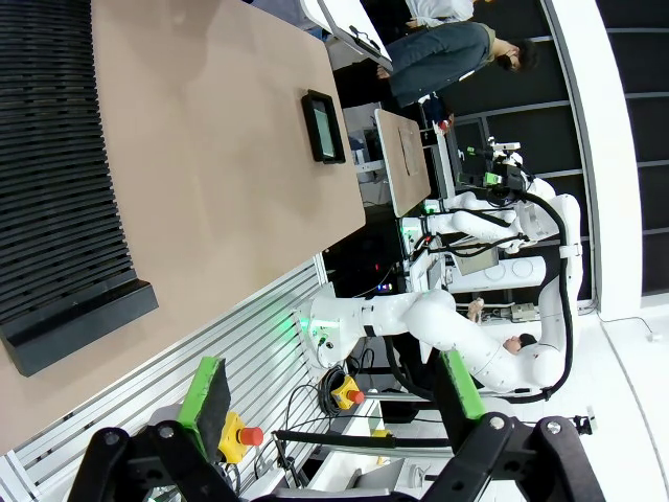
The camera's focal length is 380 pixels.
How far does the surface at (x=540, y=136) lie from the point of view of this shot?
13.1 feet
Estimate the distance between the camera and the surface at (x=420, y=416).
12.2 feet
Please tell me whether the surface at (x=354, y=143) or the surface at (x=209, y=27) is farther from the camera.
the surface at (x=354, y=143)
